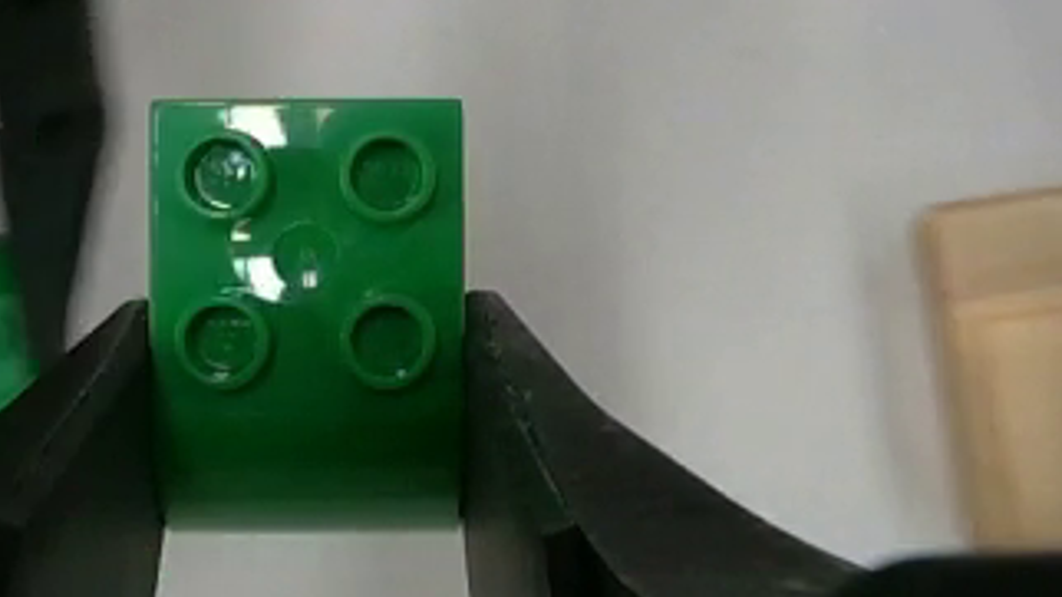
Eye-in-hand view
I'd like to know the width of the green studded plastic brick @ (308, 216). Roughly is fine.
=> 31mm
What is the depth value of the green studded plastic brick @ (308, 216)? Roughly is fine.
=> 132mm
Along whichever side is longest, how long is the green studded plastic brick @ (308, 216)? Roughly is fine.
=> 44mm
